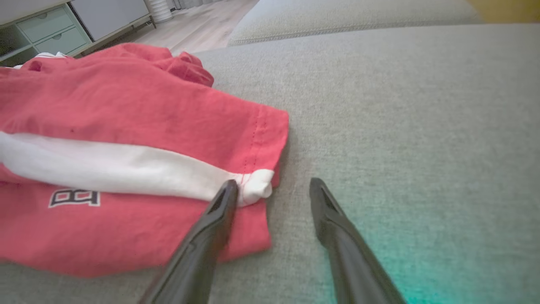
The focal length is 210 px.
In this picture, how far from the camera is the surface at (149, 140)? 103 millimetres.
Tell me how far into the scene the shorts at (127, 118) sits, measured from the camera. 105 millimetres.
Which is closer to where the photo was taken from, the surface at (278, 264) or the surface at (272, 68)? The surface at (278, 264).
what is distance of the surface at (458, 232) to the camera 82 millimetres.
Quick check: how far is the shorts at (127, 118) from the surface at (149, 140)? 18 millimetres.
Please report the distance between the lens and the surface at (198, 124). 112 millimetres.
